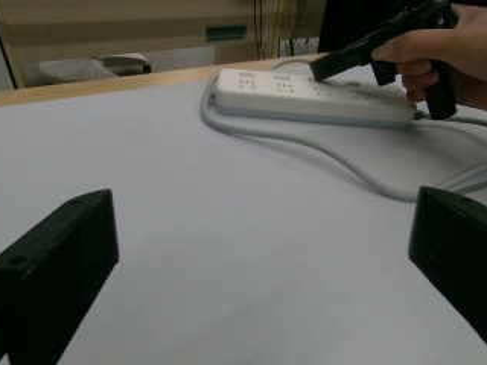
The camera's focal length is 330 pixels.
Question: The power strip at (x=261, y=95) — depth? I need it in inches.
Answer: 13.7 in.

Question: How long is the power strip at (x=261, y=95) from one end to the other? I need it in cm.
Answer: 21.6 cm.

